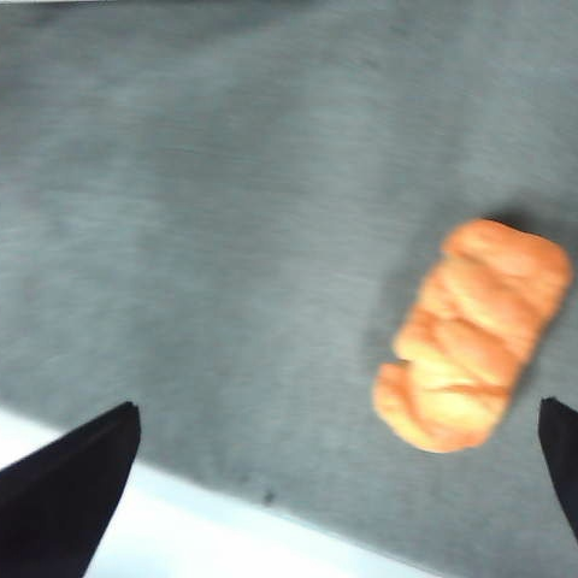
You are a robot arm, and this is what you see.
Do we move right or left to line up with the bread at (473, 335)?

Right.

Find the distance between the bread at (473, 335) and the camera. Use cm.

About 23.1 cm.

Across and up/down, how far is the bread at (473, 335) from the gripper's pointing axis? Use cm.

Right 5.7 cm / down 3.0 cm.

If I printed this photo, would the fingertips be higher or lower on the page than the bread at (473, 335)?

Lower.

